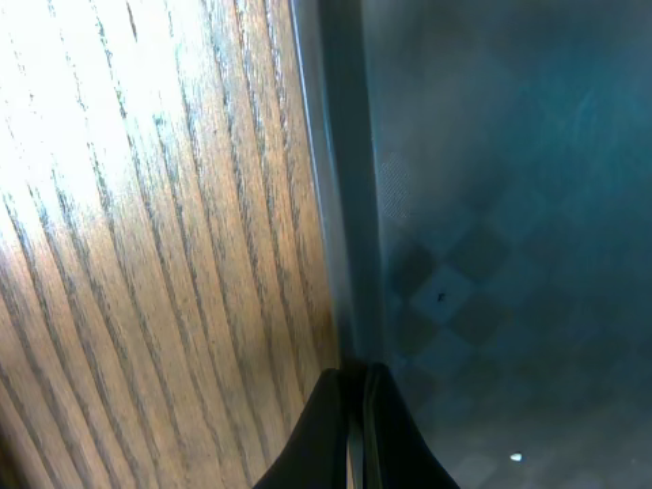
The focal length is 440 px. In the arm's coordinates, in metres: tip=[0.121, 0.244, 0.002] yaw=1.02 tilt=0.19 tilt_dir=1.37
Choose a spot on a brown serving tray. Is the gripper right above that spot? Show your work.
Brown serving tray: pixel (563, 204)
Going straight down, the gripper lands at: (329, 360)
Offset right in the image ≈ 0.055 m
Offset up in the image ≈ 0.038 m
Image right, in the arm's axes = (cos(yaw), sin(yaw)) = (cos(1.02), sin(1.02)) = (0.523, 0.852)
Image up, in the arm's axes = (-sin(yaw), cos(yaw)) = (-0.852, 0.523)
Move = offset right * image right + offset up * image up = 0.055 * (0.523, 0.852) + 0.038 * (-0.852, 0.523) = (-0.004, 0.067) m
New position = tip + move = (0.121, 0.244) + (-0.004, 0.067) = (0.117, 0.311) m
Distance to move = sqrt((-0.004)^2 + 0.067^2) = 0.067 m
Lined up (within 0.02 m)? 0.067 >= 0.02, so no
